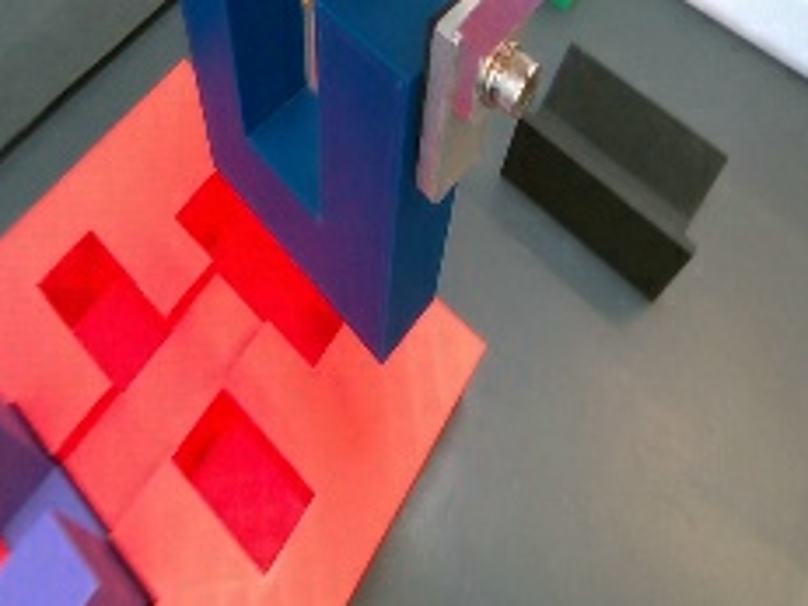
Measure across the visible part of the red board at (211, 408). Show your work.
True size ≈ 22.5 cm
Edges: (27, 218), (363, 565)
Apparent size = √((363 - 27)² + (565 - 218)²) = 483 px
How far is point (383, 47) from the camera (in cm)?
12.7
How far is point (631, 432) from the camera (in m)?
0.322
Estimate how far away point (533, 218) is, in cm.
37.9
